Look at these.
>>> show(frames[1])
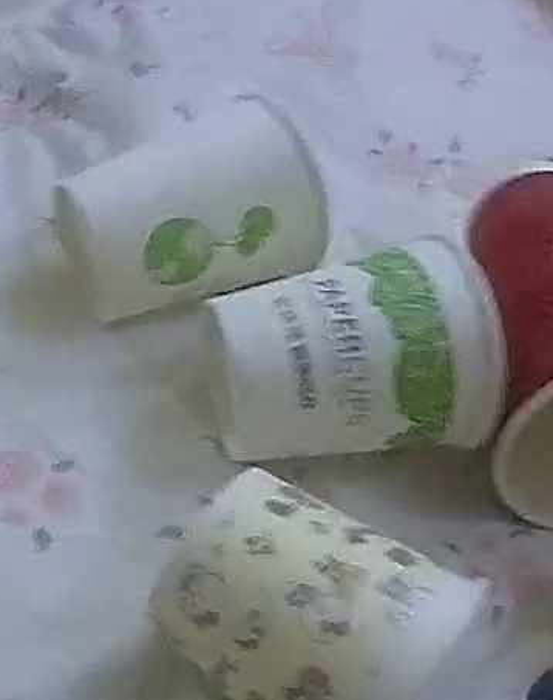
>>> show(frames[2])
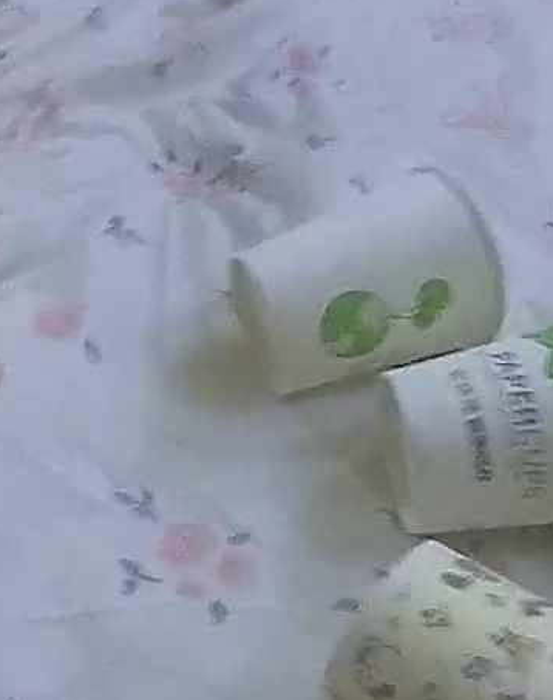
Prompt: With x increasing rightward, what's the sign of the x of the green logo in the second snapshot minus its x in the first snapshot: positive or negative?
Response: positive

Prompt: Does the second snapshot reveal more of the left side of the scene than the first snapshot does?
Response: yes

